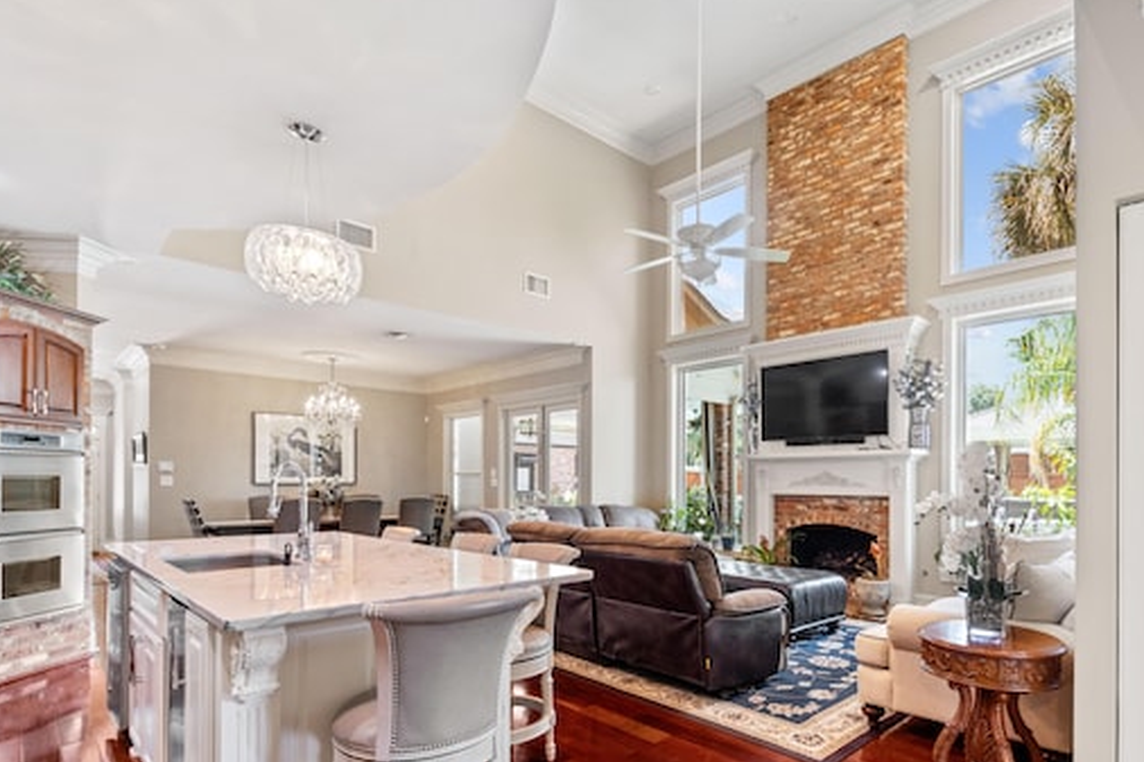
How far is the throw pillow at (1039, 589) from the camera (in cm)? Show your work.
Edge pixels: (1014, 598), (1075, 598)
Actual size: about 27.6 cm
Apparent size = 1075 - 1014 = 61 px
Focal length: about 630 px
Depth = focal length * actual size / apparent size = 630 * 27.6 / 61 = 285.0 cm
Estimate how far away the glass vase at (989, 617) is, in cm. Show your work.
Edge pixels: (987, 597), (987, 643)
Actual size: about 18.4 cm
Apparent size = 643 - 597 = 46 px
Depth = focal length * actual size / apparent size = 630 * 18.4 / 46 = 252.0 cm
